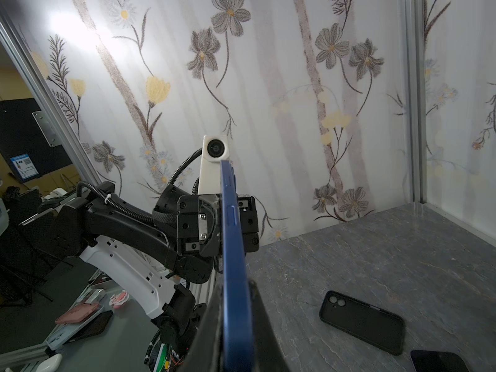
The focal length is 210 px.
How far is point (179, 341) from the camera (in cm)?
43.8
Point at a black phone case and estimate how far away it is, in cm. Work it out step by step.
Location: (367, 322)
Opposite edges: (357, 337), (372, 305)
Size in the image = √((372 − 357)² + (337 − 305)²) = 35 px
Actual size ≈ 7.3 cm
Depth = focal length × actual size / size in the image = 210 × 7.3 / 35 = 43.8 cm
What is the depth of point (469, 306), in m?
0.40
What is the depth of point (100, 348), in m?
0.59
